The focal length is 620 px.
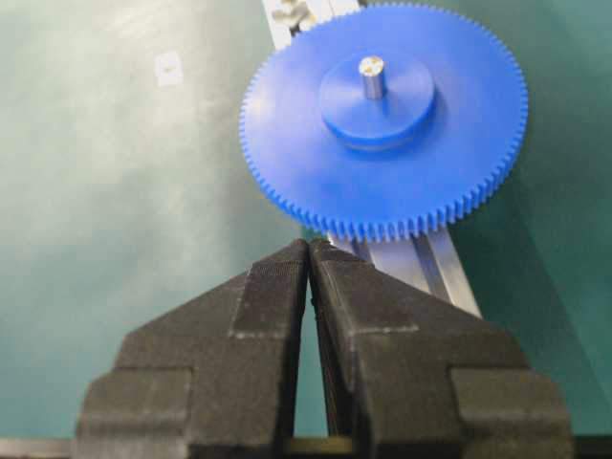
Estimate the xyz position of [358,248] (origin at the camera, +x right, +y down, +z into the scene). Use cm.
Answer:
(2.8, 0.5, 31.4)

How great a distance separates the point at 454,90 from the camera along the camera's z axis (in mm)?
300

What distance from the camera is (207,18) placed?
17.97 inches

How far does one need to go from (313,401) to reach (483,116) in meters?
0.159

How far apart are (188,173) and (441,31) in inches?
6.80

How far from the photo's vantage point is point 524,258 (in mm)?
317

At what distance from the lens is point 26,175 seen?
1.376ft

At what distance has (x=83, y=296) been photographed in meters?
0.363

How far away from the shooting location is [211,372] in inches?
3.26

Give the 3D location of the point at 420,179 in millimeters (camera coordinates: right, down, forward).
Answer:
(54, -27, 284)

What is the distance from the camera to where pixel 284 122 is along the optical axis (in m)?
0.310

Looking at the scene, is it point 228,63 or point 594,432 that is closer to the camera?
point 594,432

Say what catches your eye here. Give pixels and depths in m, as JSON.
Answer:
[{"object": "shaft", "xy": [372, 74], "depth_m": 0.287}]

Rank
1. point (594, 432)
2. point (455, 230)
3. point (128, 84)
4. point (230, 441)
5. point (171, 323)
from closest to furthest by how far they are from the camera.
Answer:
1. point (230, 441)
2. point (171, 323)
3. point (594, 432)
4. point (455, 230)
5. point (128, 84)

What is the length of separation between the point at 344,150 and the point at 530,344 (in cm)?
12.8

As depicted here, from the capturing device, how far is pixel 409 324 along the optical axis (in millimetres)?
99

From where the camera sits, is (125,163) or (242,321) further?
(125,163)

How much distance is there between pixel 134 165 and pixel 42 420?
0.164 meters
